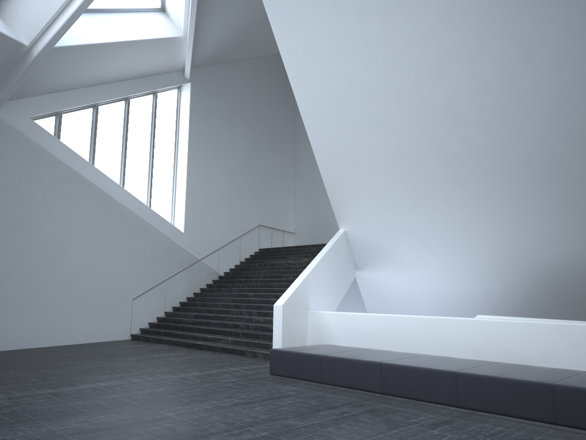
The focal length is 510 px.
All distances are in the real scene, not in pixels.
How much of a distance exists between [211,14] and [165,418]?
45.4 ft

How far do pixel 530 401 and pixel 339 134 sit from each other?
9.17 meters

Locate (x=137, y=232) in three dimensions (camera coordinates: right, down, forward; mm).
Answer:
(-5162, 407, 16798)

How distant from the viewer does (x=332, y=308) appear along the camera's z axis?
1562 centimetres

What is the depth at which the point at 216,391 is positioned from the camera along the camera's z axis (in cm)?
790

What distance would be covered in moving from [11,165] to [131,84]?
5266 mm

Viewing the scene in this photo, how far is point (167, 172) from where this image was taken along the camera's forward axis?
19.1 metres

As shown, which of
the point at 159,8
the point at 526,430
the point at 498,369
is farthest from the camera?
the point at 159,8

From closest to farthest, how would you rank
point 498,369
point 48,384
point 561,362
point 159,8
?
point 498,369
point 48,384
point 561,362
point 159,8

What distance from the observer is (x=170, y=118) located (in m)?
19.5

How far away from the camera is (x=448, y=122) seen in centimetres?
1103

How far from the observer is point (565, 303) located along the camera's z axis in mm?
12988

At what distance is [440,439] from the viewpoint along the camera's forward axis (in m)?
5.43

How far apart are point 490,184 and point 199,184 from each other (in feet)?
38.1

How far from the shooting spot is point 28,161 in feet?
44.5

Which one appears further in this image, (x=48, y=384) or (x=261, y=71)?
(x=261, y=71)

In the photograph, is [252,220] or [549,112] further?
[252,220]

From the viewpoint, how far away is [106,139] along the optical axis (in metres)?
16.7

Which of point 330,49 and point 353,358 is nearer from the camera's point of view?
point 353,358

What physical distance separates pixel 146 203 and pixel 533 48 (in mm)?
13411

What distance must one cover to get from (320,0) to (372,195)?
5890mm

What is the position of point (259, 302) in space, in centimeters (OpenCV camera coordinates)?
(-105, 258, 1596)

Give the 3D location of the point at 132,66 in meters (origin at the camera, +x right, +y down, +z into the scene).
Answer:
(-5.09, -4.88, 16.10)
